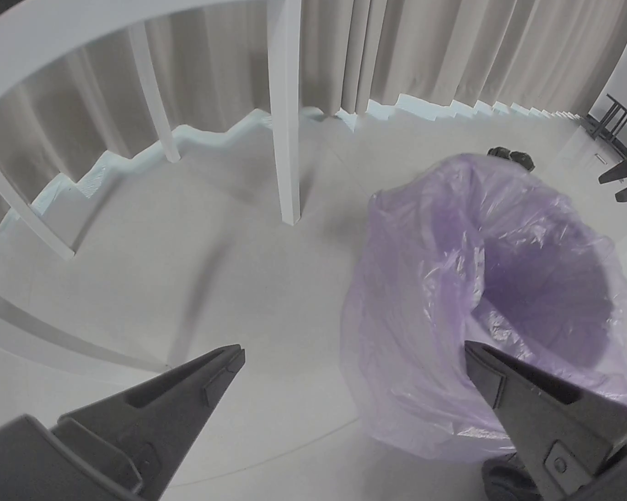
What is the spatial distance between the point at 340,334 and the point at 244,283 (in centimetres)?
17.2

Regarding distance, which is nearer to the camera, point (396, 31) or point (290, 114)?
point (290, 114)

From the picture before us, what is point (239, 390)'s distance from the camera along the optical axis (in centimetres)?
29.8

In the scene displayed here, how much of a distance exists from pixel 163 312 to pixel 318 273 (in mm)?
262

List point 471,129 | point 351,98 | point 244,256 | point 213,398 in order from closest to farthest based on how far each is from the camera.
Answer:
point 213,398 < point 244,256 < point 351,98 < point 471,129

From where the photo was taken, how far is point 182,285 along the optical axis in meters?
0.37

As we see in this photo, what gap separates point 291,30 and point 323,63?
43.5 cm

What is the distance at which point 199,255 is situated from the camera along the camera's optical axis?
1.325 feet

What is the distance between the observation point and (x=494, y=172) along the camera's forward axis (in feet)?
0.64

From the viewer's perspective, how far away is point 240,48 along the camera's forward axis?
0.45m

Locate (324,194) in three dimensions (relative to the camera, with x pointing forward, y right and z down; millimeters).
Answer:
(490, 23, -117)

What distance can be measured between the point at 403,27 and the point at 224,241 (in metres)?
0.73

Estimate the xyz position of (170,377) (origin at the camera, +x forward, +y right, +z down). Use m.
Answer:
(0.066, -0.046, 0.040)

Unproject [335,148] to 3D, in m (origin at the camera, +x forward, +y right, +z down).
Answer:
(0.581, 0.055, -0.267)

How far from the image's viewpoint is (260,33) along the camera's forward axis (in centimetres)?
42.9

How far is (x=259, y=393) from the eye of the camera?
0.975ft

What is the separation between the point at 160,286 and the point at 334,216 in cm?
34.2

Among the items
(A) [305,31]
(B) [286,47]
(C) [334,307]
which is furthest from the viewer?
(A) [305,31]

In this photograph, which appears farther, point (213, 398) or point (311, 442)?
point (311, 442)

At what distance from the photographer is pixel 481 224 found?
21.3 centimetres

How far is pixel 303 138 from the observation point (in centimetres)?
60.2

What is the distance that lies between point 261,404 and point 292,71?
410 millimetres
